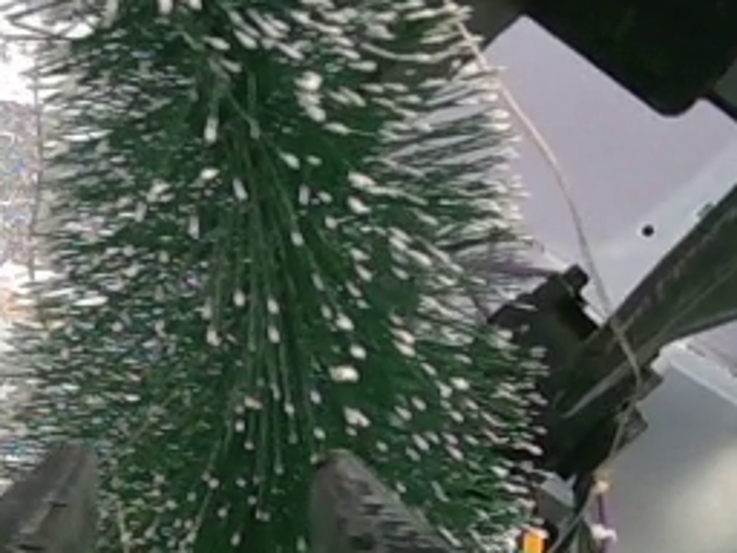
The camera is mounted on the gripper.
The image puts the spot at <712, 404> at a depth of 881 millimeters.
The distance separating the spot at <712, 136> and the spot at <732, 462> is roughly 235 millimeters.
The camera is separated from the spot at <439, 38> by 170 millimeters.
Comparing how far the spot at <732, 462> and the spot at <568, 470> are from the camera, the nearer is the spot at <568, 470>.
